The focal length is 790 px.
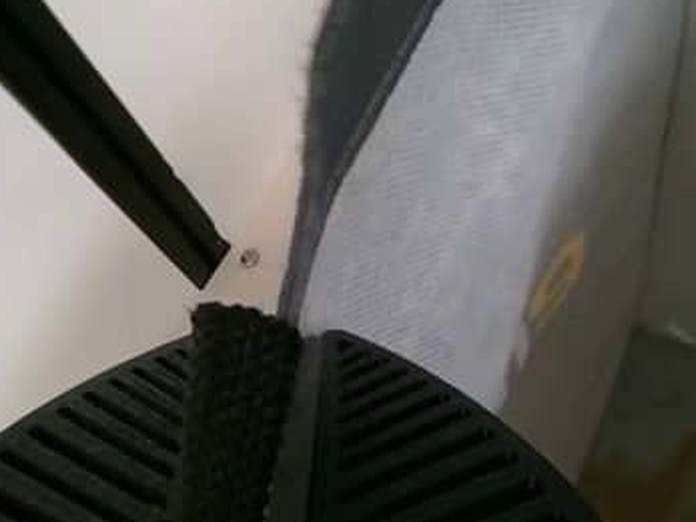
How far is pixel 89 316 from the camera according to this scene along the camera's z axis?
18.59 inches

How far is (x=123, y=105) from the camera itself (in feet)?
1.41

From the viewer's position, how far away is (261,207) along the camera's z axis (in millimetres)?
574

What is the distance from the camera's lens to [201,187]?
1.688 feet

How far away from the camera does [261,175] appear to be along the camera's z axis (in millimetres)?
567

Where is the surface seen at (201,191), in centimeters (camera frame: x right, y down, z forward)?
(-9.7, -4.5, 51.6)

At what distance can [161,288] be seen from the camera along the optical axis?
52.0 cm

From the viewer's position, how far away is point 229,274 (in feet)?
1.83

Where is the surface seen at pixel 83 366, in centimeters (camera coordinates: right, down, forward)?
(-16.6, 6.6, 48.3)

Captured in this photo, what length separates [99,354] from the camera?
49.2cm

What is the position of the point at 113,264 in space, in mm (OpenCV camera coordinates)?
(-143, 2, 472)

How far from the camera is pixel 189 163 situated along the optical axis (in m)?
0.50
